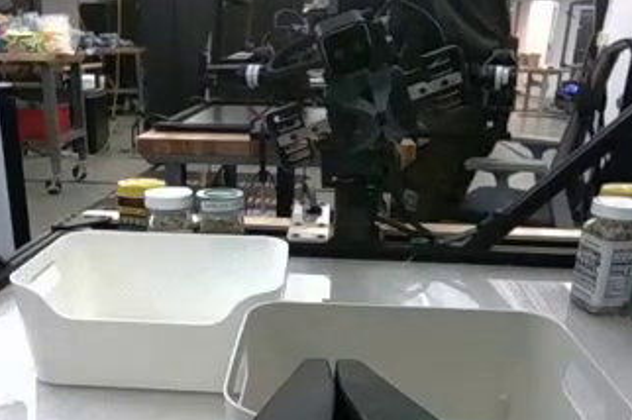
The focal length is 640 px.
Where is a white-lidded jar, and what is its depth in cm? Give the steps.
Pixel: (613, 234)
Edge pixels: (597, 313), (620, 196)
Size in pixels = sqrt((620 - 597)**2 + (313 - 196)**2) = 119 px
Real size ~ 11.1 cm
Depth = focal length * real size / size in pixels = 640 * 11.1 / 119 = 59.7 cm
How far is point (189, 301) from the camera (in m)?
0.56
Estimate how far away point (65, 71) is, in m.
4.46
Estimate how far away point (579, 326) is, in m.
0.58
